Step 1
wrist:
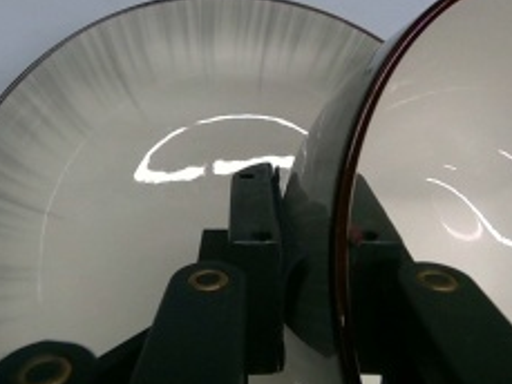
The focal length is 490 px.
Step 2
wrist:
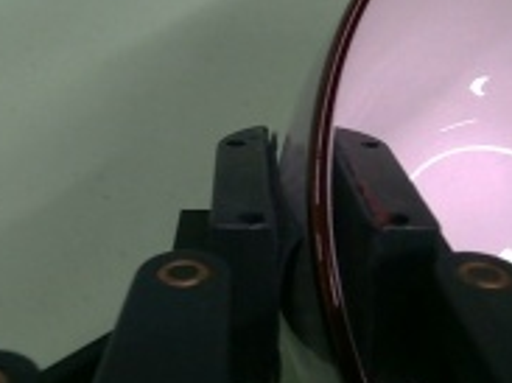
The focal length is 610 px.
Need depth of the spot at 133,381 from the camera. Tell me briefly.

Looks like 2.3 inches.

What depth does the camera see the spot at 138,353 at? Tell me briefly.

Somewhere near 2.4 inches.

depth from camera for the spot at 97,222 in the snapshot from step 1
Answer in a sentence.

That's 8.8 inches.

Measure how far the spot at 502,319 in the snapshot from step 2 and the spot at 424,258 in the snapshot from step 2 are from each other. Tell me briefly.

About 0.6 inches, straight-line.

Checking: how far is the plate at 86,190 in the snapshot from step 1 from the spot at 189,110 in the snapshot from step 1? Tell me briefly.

Roughly 2.5 inches.

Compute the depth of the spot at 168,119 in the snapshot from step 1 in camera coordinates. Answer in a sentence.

The camera is 9.4 inches from the spot at 168,119 in the snapshot from step 1.

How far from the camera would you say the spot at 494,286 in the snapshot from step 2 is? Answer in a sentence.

It's 2.9 inches away.

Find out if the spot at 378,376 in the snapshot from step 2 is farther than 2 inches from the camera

yes

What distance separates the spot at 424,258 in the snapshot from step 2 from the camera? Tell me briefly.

3.2 inches.

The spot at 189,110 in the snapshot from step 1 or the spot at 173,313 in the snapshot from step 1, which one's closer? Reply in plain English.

The spot at 173,313 in the snapshot from step 1, it seems.

